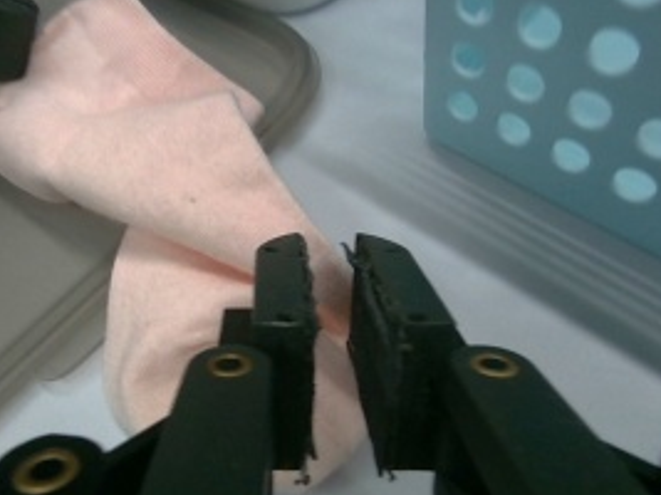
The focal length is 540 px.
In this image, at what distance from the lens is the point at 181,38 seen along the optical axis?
0.206 m

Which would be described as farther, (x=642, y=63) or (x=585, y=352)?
(x=585, y=352)

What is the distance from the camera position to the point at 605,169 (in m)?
0.129

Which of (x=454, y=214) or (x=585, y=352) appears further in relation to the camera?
(x=454, y=214)

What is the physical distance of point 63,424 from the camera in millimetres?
130

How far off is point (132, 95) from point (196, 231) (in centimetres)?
7.0

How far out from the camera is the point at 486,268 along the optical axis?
14.4 centimetres

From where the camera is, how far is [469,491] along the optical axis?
6.7 centimetres

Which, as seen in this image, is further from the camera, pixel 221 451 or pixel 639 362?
pixel 639 362

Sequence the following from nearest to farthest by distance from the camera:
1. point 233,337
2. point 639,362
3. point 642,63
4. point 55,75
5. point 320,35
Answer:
point 233,337, point 642,63, point 639,362, point 55,75, point 320,35

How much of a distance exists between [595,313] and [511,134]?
4.8 cm

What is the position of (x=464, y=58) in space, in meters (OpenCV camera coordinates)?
(0.032, -0.046, 0.133)

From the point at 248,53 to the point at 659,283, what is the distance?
147 mm

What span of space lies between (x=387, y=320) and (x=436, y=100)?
9.0 cm

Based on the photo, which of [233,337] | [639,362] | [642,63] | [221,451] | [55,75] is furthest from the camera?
[55,75]

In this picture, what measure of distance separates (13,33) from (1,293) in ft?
0.245

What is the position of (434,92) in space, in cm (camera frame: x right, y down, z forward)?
(2.8, -4.2, 15.0)

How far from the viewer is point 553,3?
10.7 centimetres

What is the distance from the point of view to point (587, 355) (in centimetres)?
13.0

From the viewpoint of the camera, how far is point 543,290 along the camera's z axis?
140 millimetres

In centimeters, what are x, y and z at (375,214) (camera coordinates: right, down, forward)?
(1.2, -1.0, 15.7)

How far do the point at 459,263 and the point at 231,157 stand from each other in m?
0.067

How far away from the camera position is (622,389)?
0.126 metres
